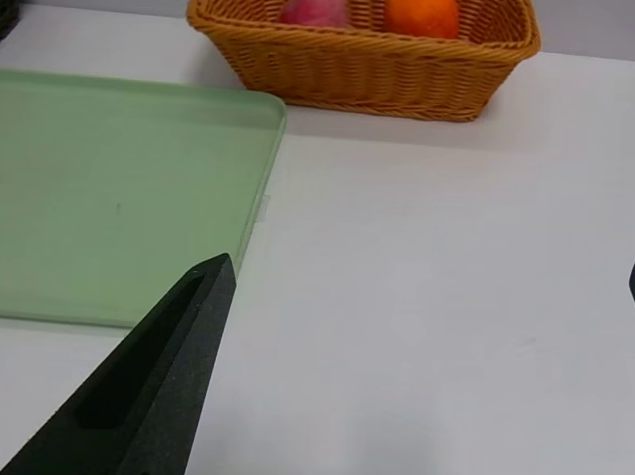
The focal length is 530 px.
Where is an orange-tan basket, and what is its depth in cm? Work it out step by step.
Position in the image: (364, 75)
Edges: (227, 61), (521, 61)
Size in pixels = 521 - 227 = 294 px
Actual size ≈ 24.7 cm
Depth = focal length * actual size / size in pixels = 530 * 24.7 / 294 = 44.5 cm
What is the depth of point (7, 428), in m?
0.28
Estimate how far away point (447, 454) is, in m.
0.28
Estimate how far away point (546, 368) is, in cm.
32.7
